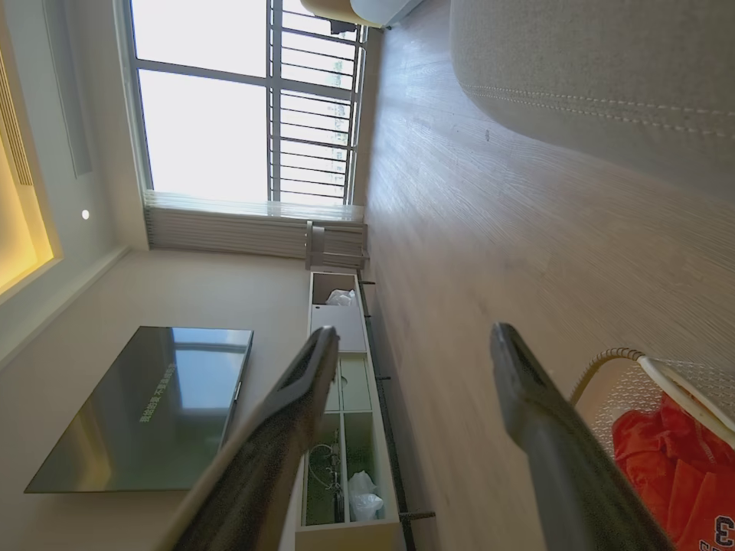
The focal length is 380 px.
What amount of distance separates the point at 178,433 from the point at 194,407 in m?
0.155

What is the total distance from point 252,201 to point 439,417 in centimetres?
280.2

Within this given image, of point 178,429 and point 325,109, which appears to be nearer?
point 178,429

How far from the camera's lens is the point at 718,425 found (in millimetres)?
271

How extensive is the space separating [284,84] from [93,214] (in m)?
1.846

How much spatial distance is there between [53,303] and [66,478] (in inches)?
63.32

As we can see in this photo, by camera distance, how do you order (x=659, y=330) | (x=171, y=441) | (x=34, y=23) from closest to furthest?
(x=659, y=330) → (x=171, y=441) → (x=34, y=23)

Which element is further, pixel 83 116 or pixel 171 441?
pixel 83 116

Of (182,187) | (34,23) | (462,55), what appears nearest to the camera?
(462,55)

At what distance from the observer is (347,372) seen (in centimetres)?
192.2

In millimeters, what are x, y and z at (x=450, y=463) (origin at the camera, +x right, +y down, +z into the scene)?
(281, 635, 1250)

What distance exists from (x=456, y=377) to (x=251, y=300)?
208.0 centimetres

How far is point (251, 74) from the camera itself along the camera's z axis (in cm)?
317.0

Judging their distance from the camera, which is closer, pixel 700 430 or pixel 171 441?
pixel 700 430

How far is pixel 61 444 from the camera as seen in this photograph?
1.731 m

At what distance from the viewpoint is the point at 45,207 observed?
8.818 ft

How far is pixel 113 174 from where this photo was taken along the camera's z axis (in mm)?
3193

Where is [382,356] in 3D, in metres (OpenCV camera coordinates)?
(0.101, 0.520, 2.437)

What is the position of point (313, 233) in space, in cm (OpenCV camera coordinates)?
(-42.4, -34.2, 310.6)

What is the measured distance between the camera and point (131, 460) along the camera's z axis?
5.549 feet

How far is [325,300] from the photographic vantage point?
266.2 centimetres

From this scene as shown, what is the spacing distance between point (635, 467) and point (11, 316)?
3271 millimetres

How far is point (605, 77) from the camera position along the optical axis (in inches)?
5.92
